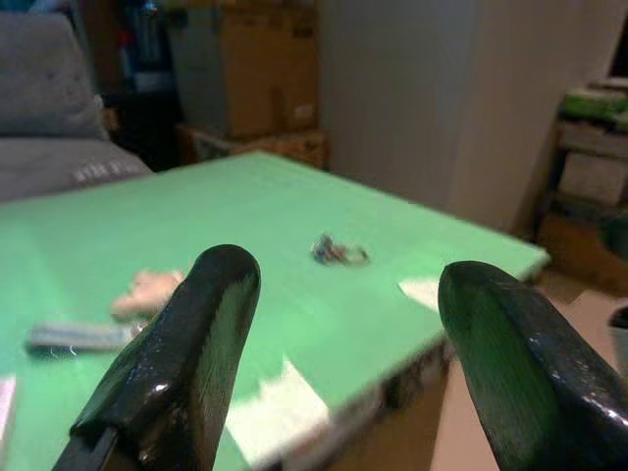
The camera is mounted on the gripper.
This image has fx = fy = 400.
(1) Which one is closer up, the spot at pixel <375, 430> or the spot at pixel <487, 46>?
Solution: the spot at pixel <375, 430>
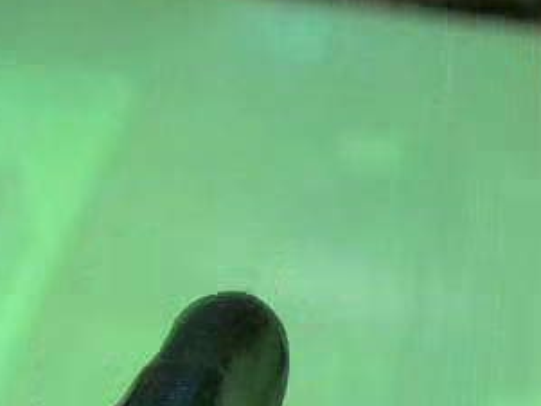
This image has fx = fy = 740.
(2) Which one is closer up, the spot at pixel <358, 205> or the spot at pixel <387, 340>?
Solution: the spot at pixel <387, 340>
